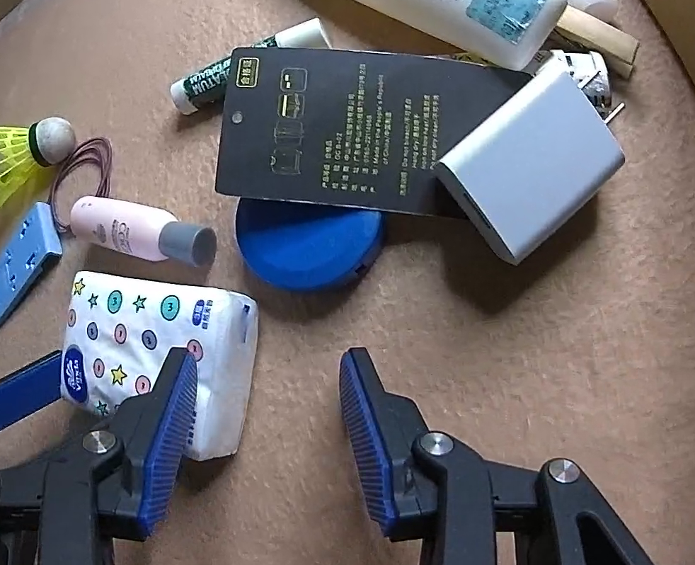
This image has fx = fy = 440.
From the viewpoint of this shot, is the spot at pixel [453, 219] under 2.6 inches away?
no

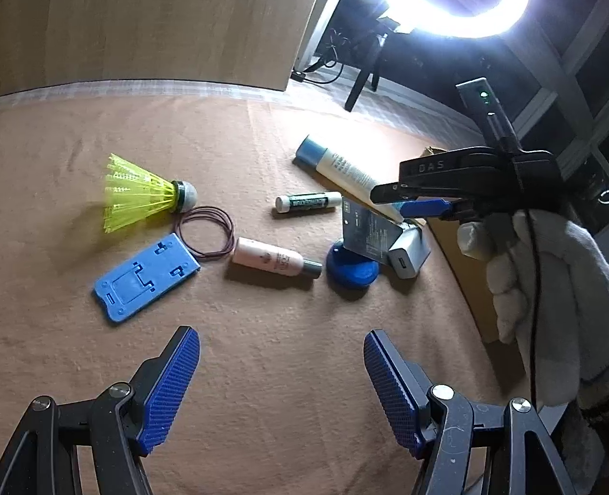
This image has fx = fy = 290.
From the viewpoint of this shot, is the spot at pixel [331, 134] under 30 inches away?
yes

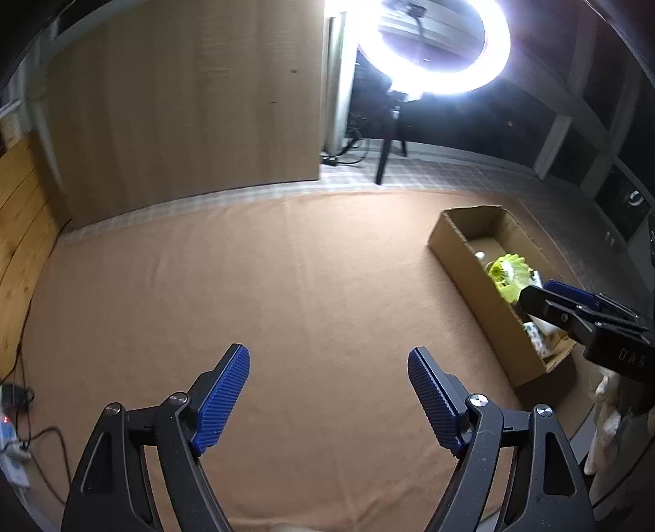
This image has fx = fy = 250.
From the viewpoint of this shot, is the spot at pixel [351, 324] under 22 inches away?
yes

